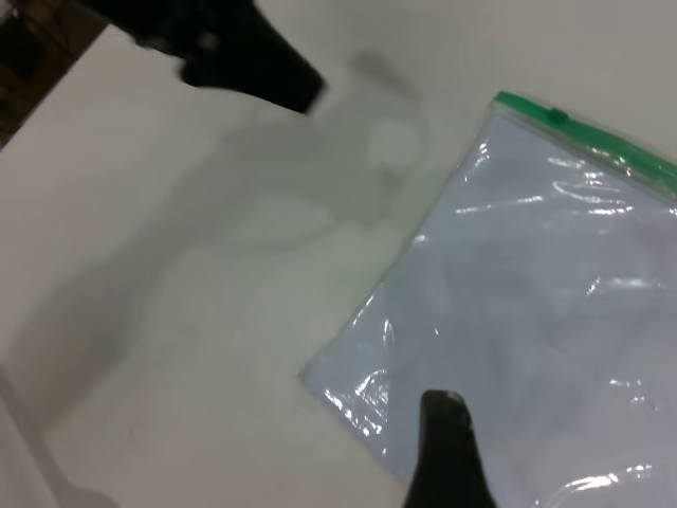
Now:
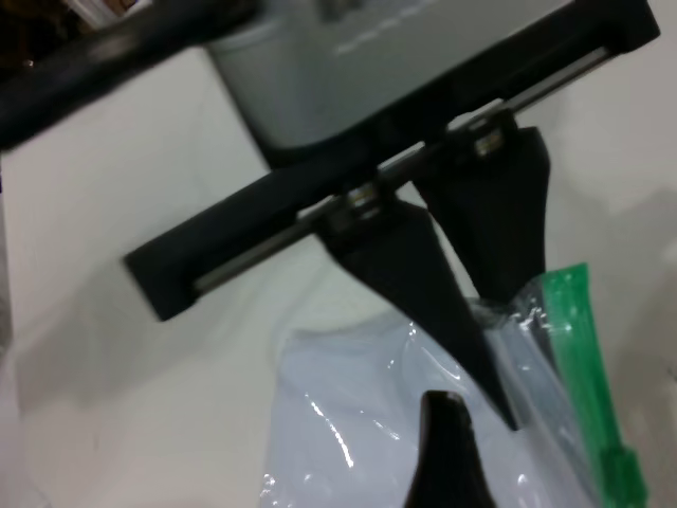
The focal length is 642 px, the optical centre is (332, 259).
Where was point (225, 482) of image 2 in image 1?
[252, 411]
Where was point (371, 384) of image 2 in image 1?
[341, 309]
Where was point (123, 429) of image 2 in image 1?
[152, 413]
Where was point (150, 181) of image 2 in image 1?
[111, 233]
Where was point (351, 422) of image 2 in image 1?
[334, 337]
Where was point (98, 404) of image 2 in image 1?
[122, 405]
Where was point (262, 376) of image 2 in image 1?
[258, 334]
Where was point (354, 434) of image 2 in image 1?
[339, 343]
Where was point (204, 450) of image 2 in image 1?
[228, 398]
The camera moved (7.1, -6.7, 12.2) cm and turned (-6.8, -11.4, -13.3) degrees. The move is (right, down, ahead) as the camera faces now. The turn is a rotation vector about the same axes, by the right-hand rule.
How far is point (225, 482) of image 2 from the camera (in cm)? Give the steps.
Match in image 1: (252, 411)
Lens distortion: small
Corrected for the turn = (252, 411) rotated by (6.8, 11.4, 13.3) degrees = (356, 325)
Disparity in y = 325 - 482 = -157 px
Pixels from centre = 325 - 259 = 66 px
Depth = (focal length * move down - pixels from centre * move ahead) / disparity = (642 * (-6.7) - 66 * 12.2) / (-157) = (-4301.4 - 805.2) / (-157) = -5106.6 / (-157) = 32.5 cm
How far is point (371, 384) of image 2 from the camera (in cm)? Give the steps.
Match in image 1: (341, 309)
Lens distortion: small
Corrected for the turn = (341, 309) rotated by (6.8, 11.4, 13.3) degrees = (466, 249)
Disparity in y = 249 - 384 = -135 px
Pixels from centre = 249 - 259 = -10 px
Depth = (focal length * move down - pixels from centre * move ahead) / disparity = (642 * (-6.7) - (-10) * 12.2) / (-135) = (-4301.4 - (-122)) / (-135) = -4179.4 / (-135) = 31.0 cm
